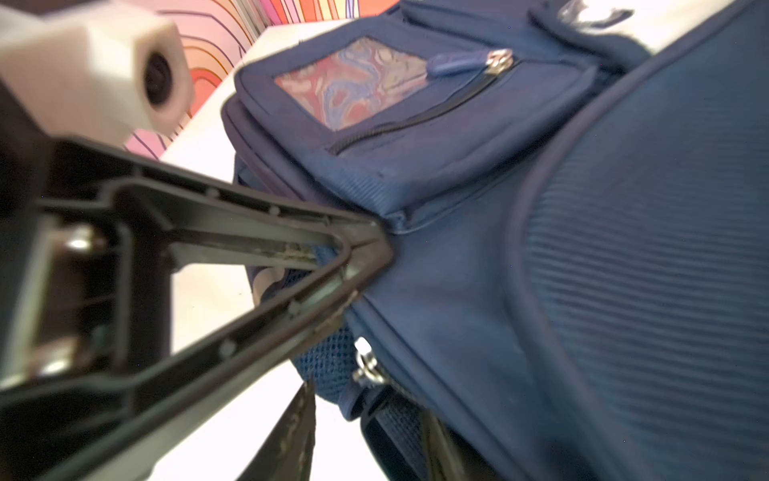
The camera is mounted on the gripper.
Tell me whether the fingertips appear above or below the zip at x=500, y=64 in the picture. In the picture, the fingertips are below the zip at x=500, y=64.
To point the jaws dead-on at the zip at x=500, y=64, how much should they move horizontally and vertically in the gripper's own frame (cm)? Move 5.8 centimeters to the right and 10.0 centimeters up.
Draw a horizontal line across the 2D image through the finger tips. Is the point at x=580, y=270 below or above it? The point at x=580, y=270 appears above the finger tips in the 2D image.
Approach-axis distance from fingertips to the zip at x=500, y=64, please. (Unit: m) 0.086 meters from the fingertips.
